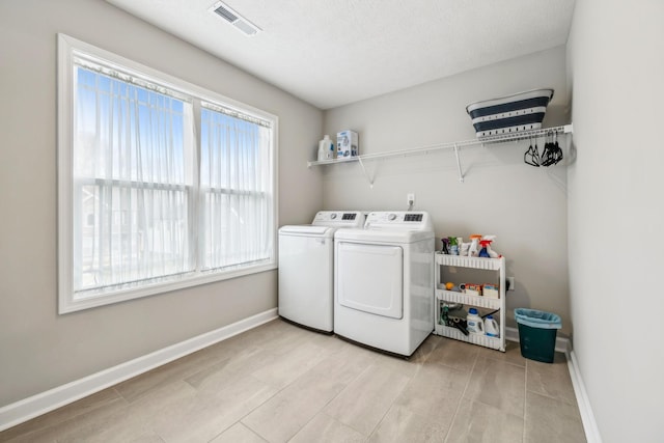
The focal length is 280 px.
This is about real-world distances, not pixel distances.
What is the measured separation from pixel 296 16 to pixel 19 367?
2626mm

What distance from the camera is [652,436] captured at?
733mm

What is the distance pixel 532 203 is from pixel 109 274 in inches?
125

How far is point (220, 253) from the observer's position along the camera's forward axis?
2.42 m

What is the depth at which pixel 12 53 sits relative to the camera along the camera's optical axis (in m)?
1.44

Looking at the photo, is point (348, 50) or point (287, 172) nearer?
point (348, 50)

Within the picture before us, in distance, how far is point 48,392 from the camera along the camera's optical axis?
5.07ft

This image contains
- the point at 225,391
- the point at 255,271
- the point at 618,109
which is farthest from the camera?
the point at 255,271

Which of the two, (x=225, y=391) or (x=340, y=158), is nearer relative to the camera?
(x=225, y=391)

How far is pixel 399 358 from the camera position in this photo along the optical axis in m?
2.09

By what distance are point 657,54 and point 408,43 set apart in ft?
5.75

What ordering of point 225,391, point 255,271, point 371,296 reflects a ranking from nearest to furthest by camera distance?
1. point 225,391
2. point 371,296
3. point 255,271

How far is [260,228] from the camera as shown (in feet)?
9.13

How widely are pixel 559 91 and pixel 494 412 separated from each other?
7.84ft

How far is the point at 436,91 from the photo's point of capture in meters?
2.75

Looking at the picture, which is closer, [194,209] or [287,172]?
[194,209]

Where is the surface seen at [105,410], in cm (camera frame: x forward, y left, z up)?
(154, 127, -106)

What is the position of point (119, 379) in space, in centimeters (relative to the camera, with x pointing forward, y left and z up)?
(180, 138, -103)

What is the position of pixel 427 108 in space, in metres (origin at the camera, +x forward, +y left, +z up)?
(2.80, -0.97, 1.14)

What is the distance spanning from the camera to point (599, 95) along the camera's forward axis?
1.28 m

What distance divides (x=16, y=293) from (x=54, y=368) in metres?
0.48

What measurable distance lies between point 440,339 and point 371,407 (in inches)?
43.4

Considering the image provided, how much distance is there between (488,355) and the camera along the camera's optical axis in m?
2.12
